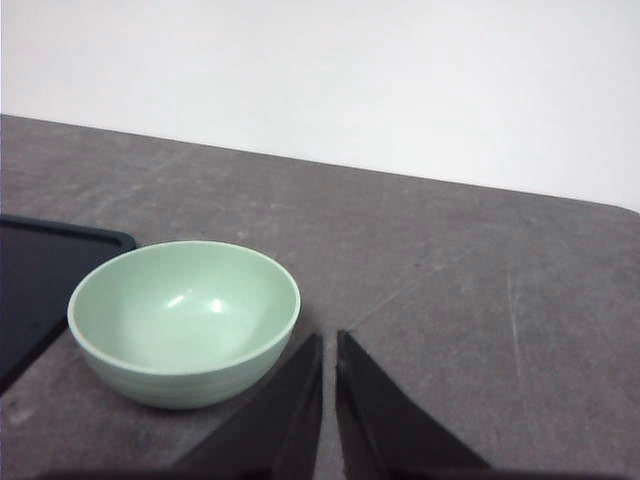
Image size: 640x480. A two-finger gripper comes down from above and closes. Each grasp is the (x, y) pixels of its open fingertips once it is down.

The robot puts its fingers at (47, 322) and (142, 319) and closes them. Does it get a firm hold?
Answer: Yes

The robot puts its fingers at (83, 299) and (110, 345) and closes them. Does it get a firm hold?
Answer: No

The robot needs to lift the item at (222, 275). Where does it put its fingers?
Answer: [[240, 321], [311, 301]]

